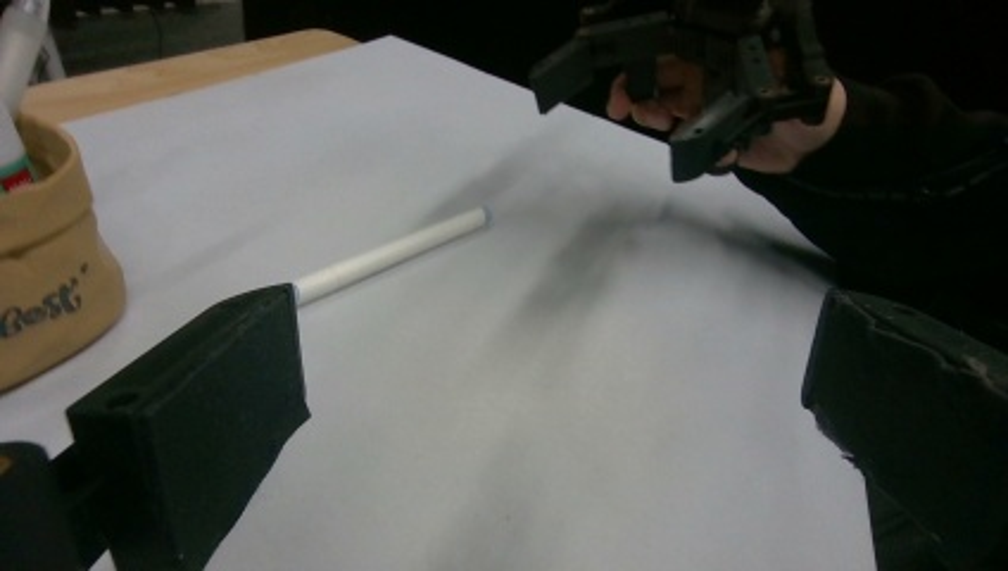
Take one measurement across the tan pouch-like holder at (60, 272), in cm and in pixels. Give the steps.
True size ≈ 8.6 cm
Opposite edges: (62, 360), (63, 132)
Size in pixels = √((63 - 62)² + (360 - 132)²) = 228 px
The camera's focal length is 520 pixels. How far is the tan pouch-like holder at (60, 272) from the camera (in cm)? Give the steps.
Depth = focal length × true size / size in pixels = 520 × 8.6 / 228 = 19.6 cm
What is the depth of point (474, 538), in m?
0.190
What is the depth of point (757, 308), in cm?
34.5
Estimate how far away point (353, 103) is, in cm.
43.7
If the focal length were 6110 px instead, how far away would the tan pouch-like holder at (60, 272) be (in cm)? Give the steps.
Depth = focal length × true size / size in pixels = 6110 × 8.6 / 228 = 230.5 cm
